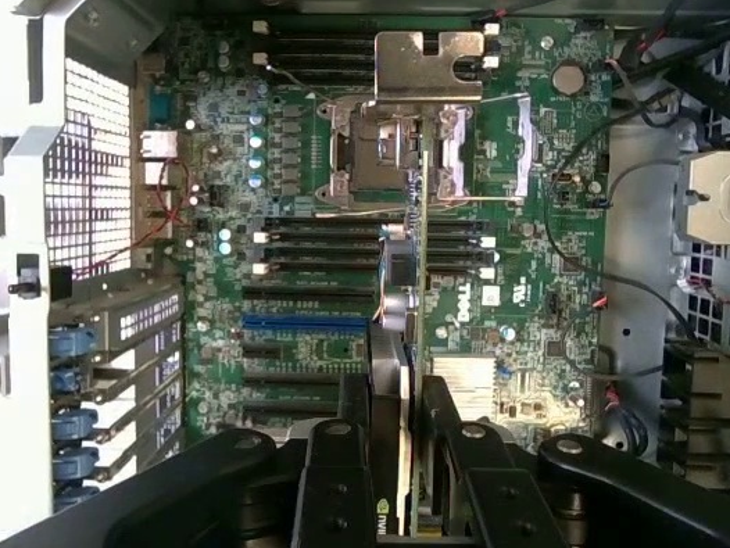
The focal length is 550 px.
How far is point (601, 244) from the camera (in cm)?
36.2
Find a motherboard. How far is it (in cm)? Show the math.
Position in the image: (357, 204)
Endpoints: (175, 223), (604, 235)
Size in pixels = √((604 − 175)² + (235 − 223)²) = 429 px
Actual size ≈ 28.8 cm
Depth = focal length × actual size ÷ size in pixels = 550 × 28.8 ÷ 429 = 36.9 cm
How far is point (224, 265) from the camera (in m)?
0.375
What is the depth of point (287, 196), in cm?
36.7
